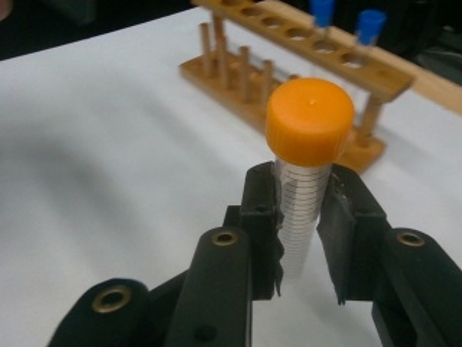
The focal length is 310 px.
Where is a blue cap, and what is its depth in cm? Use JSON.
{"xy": [371, 18], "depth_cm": 21.9}
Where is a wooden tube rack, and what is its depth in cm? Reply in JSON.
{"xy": [241, 83], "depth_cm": 30.4}
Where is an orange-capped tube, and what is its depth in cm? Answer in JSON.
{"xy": [309, 106], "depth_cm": 6.1}
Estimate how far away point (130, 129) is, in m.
0.310
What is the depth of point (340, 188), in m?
0.086
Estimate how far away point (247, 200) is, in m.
0.081
